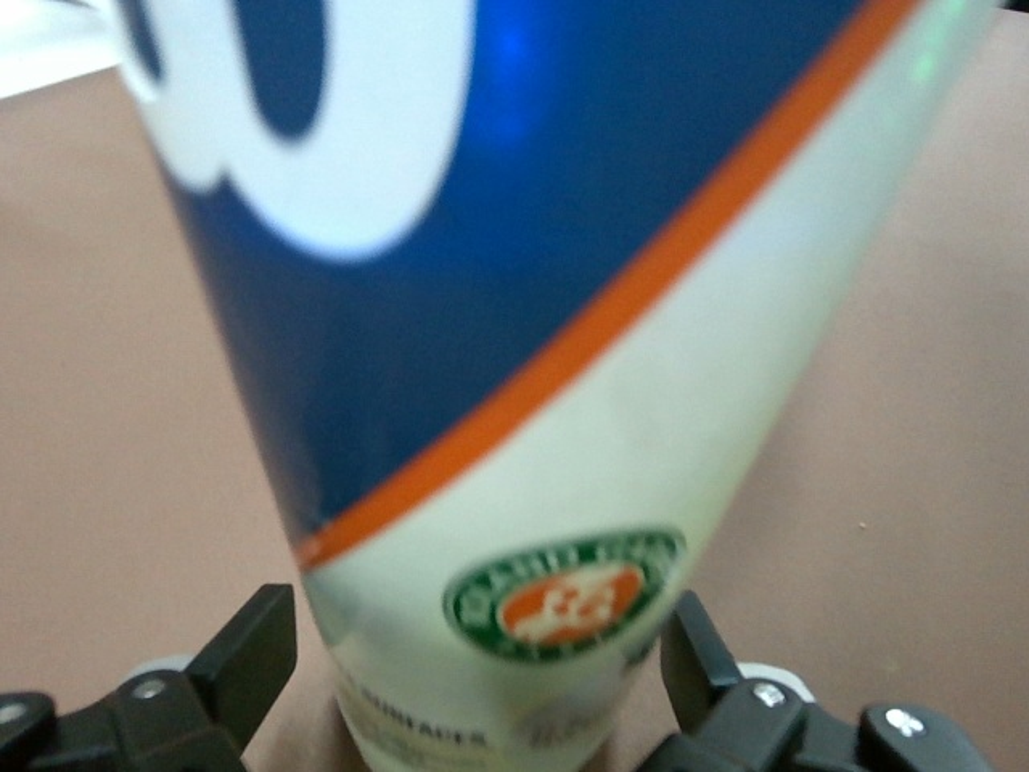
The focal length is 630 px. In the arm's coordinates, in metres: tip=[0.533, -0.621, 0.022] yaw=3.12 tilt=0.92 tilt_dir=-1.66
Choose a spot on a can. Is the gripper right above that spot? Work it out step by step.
Can: at (531, 402)
Going straight down, the gripper lands at: (478, 667)
Error right in the image ≈ 0.003 m
Error up in the image ≈ -0.023 m, after correcting for the viewing angle (in raw pixels, the point is above the landing spot)
Image right, in the arm's axes = (cos(yaw), sin(yaw)) = (cos(3.12), sin(3.12)) = (-1.000, 0.022)
Image up, in the arm's axes = (-sin(yaw), cos(yaw)) = (-0.022, -1.000)
Move = error right × image right + error up × image up = 0.003 × (-1.000, 0.022) + (-0.023) × (-0.022, -1.000) = (-0.002, 0.023) m
New position = tip + move = (0.533, -0.621) + (-0.002, 0.023) = (0.531, -0.598) m
Distance to move = √((-0.002)² + 0.023²) = 0.023 m
Lined up (within 0.02 m)? 0.023 ≥ 0.02, so no
